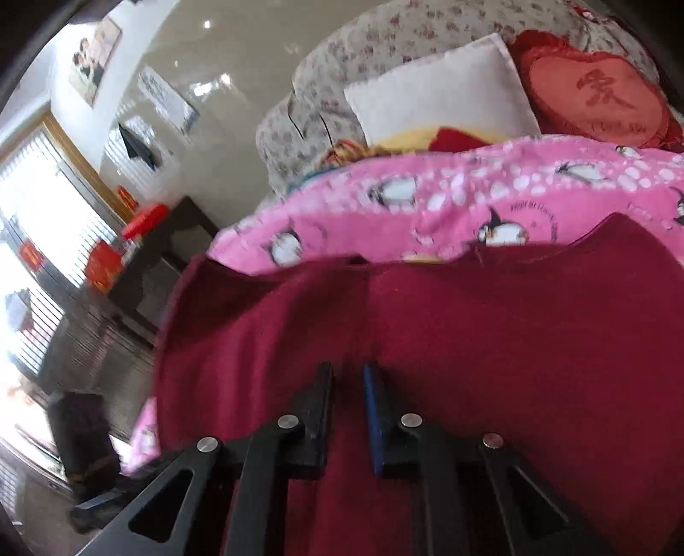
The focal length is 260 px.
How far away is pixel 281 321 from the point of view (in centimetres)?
14.5

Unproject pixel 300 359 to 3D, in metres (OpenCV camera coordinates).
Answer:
(-0.022, 0.029, 0.133)

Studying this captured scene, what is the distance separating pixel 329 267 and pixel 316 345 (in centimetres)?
5.7

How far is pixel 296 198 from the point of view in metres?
0.339

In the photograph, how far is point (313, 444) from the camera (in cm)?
7.0

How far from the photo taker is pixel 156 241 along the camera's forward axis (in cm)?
128.3

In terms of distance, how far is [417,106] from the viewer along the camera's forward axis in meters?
0.402

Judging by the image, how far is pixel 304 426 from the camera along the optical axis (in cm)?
7.5

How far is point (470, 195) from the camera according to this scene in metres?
0.193

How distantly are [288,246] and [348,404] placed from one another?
6.83 inches

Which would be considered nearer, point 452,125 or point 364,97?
point 452,125

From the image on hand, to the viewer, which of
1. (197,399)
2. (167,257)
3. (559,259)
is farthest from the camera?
(167,257)

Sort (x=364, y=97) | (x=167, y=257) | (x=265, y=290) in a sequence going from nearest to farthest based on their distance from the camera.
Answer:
(x=265, y=290), (x=364, y=97), (x=167, y=257)

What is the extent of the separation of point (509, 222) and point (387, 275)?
0.340ft

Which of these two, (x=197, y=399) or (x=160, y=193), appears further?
(x=160, y=193)

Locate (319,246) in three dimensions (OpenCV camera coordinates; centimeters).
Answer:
(-2.2, -5.0, 23.0)

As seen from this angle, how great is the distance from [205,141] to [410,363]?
148.0cm

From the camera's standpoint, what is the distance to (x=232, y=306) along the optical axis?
0.187 meters

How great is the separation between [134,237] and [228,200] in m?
0.801

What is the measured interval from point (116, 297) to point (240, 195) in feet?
3.010

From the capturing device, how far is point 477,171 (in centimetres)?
20.1

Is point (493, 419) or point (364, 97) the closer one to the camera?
point (493, 419)

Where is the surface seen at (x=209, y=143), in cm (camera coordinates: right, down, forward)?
(-70.0, -83.1, 105.7)
